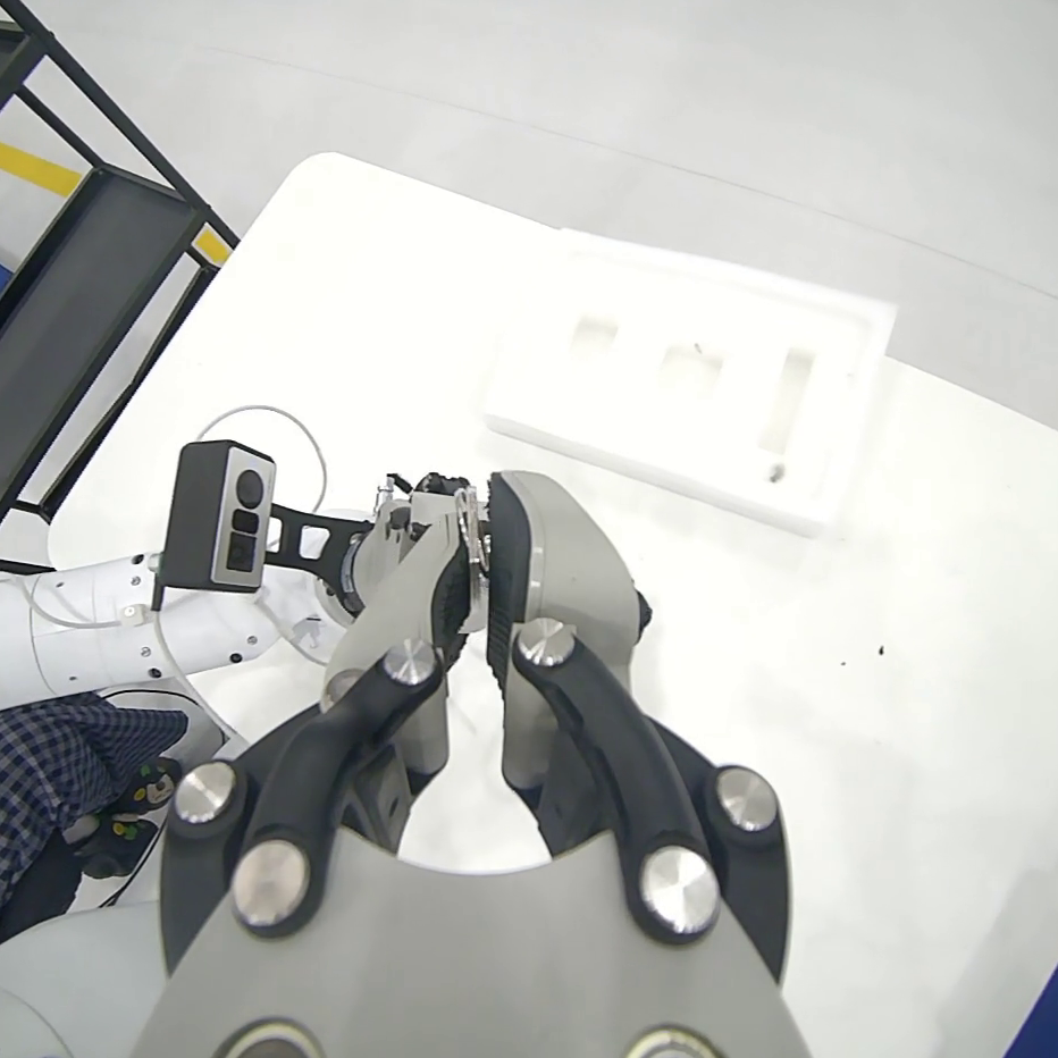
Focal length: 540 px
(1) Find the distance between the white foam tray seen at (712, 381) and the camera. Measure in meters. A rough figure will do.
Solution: The white foam tray seen at (712, 381) is at a depth of 0.46 meters.
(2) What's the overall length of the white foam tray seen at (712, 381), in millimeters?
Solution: The real-world length of the white foam tray seen at (712, 381) comes to approximately 311 millimeters.
